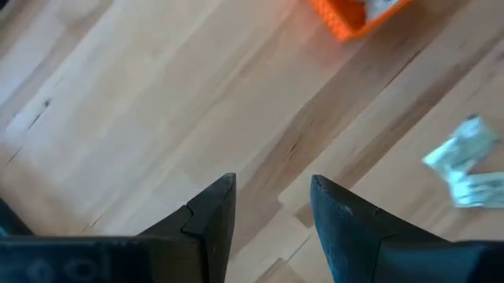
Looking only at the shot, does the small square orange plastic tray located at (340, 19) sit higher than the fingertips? Yes
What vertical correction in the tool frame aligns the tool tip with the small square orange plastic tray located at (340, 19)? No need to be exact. Up by 8 cm
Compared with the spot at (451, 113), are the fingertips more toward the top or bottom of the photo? Bottom
